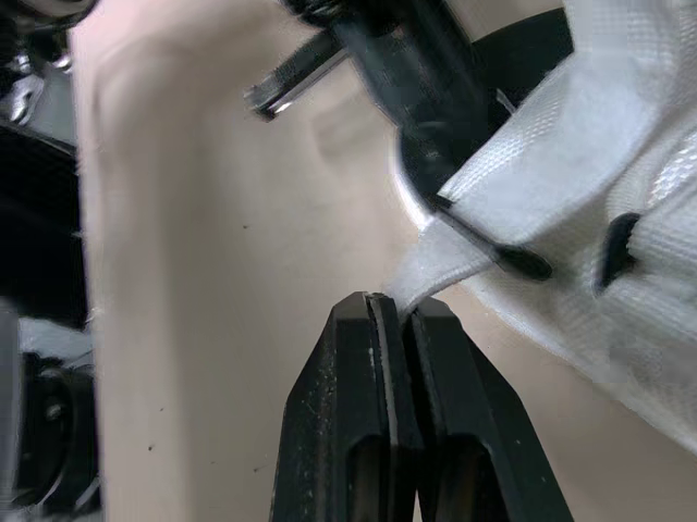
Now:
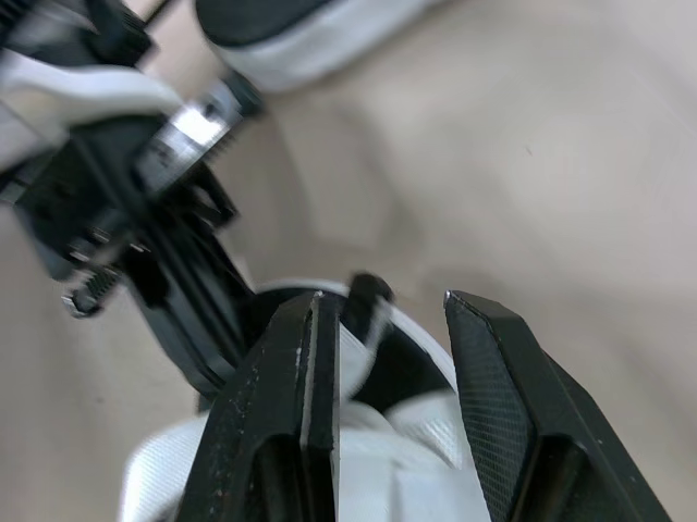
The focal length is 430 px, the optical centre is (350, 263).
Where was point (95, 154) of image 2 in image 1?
out of view
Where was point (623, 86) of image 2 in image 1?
out of view
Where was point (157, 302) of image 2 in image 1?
[381, 34]
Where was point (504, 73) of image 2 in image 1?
out of view
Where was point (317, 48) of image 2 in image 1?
out of view
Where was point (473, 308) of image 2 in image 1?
on the gripper
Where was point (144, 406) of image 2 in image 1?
[298, 219]
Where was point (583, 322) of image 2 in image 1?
out of view
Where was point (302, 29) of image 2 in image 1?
out of view
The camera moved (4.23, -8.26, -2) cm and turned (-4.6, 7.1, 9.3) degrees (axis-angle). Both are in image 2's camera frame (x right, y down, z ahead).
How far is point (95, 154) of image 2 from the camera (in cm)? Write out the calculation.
Same point in image 1: out of view, so can't triangulate
Depth ≈ 11.8 cm
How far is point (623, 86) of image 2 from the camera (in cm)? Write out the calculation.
Same point in image 1: out of view, so can't triangulate
Depth ≈ 12.8 cm
